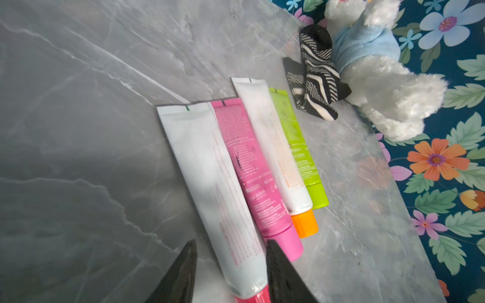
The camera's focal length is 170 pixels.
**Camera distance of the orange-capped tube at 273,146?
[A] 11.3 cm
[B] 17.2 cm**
[B] 17.2 cm

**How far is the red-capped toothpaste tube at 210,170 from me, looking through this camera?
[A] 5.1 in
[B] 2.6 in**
[A] 5.1 in

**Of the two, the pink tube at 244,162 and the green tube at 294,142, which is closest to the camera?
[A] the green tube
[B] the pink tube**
[B] the pink tube

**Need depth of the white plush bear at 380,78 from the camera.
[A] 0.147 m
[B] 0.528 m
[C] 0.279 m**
[C] 0.279 m

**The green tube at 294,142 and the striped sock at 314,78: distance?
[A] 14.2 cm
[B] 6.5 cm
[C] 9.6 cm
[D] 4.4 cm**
[A] 14.2 cm

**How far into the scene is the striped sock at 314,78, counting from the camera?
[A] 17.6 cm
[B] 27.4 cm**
[B] 27.4 cm

